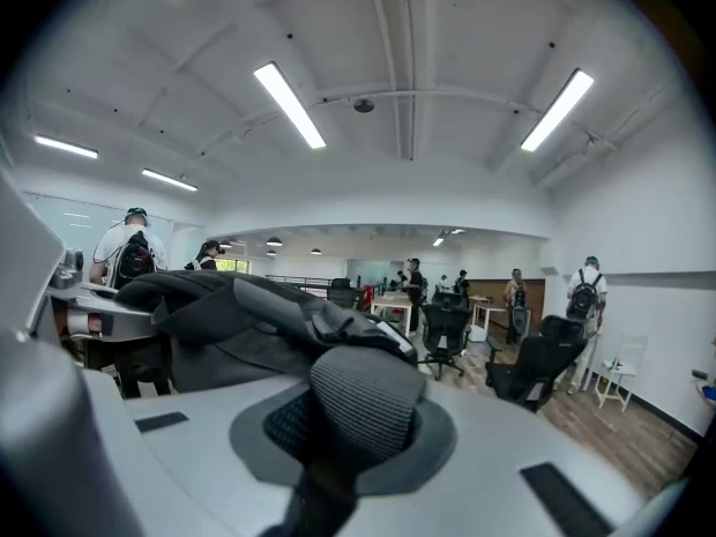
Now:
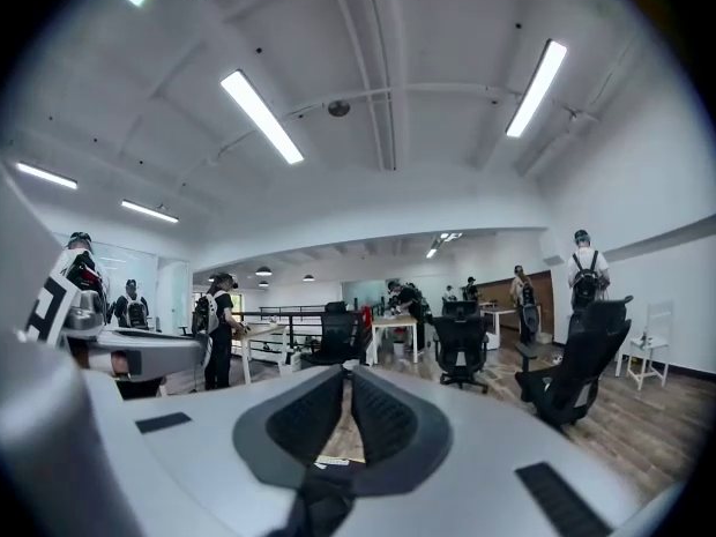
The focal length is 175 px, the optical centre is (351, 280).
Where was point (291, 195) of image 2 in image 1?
[309, 173]
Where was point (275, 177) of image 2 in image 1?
[296, 156]
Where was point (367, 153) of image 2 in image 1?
[387, 141]
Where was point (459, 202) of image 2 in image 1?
[468, 201]
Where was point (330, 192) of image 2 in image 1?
[347, 174]
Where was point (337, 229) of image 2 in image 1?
[350, 211]
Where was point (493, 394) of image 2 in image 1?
[468, 379]
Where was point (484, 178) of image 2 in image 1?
[497, 181]
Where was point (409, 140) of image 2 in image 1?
[429, 134]
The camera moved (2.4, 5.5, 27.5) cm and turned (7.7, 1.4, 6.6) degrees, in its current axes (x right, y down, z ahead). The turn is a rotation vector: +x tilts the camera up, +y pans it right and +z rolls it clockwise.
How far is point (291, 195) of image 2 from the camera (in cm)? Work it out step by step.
Same point in image 1: (309, 173)
Lens distortion: too large to triangulate
Estimated depth ≈ 320.1 cm
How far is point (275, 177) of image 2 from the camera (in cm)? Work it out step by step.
Same point in image 1: (296, 156)
Lens distortion: too large to triangulate
Estimated depth ≈ 303.4 cm
